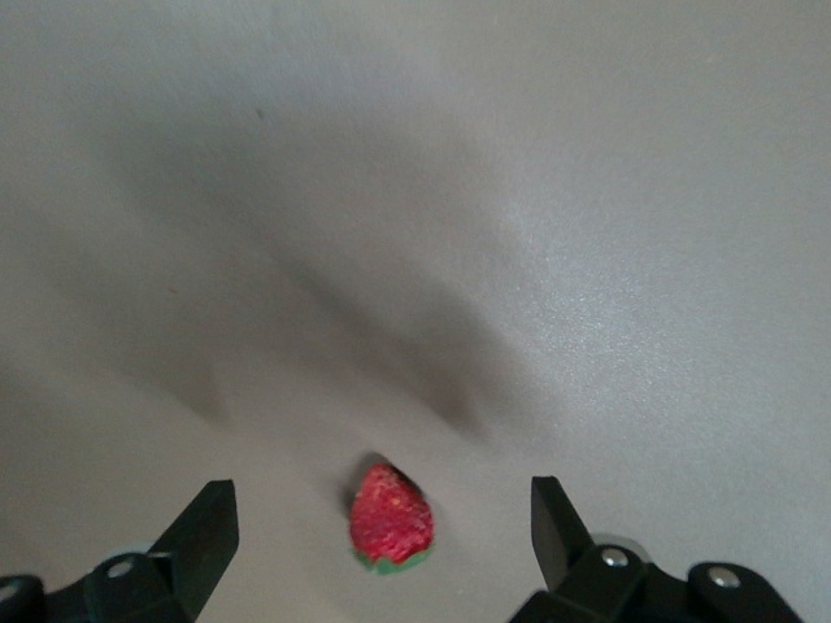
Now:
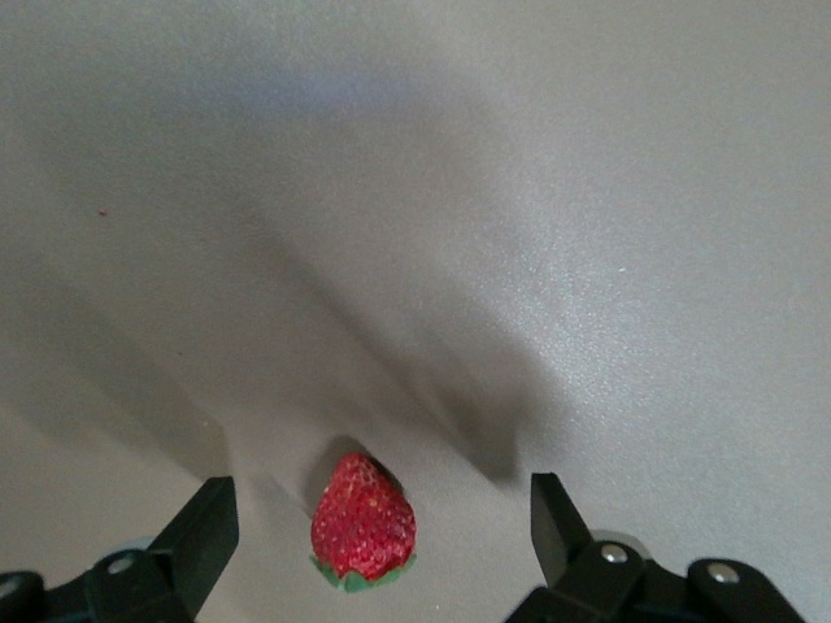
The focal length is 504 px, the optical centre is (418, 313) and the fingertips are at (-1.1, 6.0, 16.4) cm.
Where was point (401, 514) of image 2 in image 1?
[420, 510]
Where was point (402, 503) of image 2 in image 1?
[420, 502]
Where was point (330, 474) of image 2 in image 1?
[360, 481]
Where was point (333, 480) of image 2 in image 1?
[363, 487]
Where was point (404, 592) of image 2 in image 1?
[428, 576]
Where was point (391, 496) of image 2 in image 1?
[411, 496]
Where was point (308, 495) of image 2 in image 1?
[342, 498]
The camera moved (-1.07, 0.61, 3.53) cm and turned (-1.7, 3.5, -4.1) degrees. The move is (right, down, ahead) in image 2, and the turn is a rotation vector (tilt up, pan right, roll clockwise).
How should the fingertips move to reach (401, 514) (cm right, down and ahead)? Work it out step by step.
Same point in image 1: (420, 510)
Lens distortion: small
Without the rotation = (420, 510) rotated by (1.7, -3.5, 4.1) degrees = (376, 492)
Parallax in x = 376 - 401 = -25 px
Pixels from centre = 376 - 418 = -42 px
Depth = (focal length × move right - pixels from centre × move ahead) / parallax = (504 × (-1.07) - (-42) × 3.53) / (-25) = (-539.28 - (-148.26)) / (-25) = -391.02 / (-25) = 15.6 cm
Right of the camera = (x - centre x) × depth / focal length = (401 - 418) × 15.6 / 504 = -0.5 cm
Down from the camera = (y - centre y) × depth / focal length = (514 - 313) × 15.6 / 504 = 6.2 cm
Offset = (right, down, depth) - fingertips = (-0.5, 6.2, 15.6) - (-1.1, 6.0, 16.4) = (0.6, 0.2, -0.8) cm
Between the fingers? yes
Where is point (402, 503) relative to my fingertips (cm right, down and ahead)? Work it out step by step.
Same point in image 1: (420, 502)
Lens distortion: small
Without the rotation = (420, 502) rotated by (1.7, -3.5, 4.1) degrees = (376, 484)
Parallax in x = 376 - 402 = -26 px
Pixels from centre = 376 - 418 = -42 px
Depth = (focal length × move right - pixels from centre × move ahead) / parallax = (504 × (-1.07) - (-42) × 3.53) / (-26) = (-539.28 - (-148.26)) / (-26) = -391.02 / (-26) = 15.0 cm
Right of the camera = (x - centre x) × depth / focal length = (402 - 418) × 15.0 / 504 = -0.5 cm
Down from the camera = (y - centre y) × depth / focal length = (503 - 313) × 15.0 / 504 = 5.7 cm
Offset = (right, down, depth) - fingertips = (-0.5, 5.7, 15.0) - (-1.1, 6.0, 16.4) = (0.6, -0.3, -1.4) cm
Between the fingers? yes
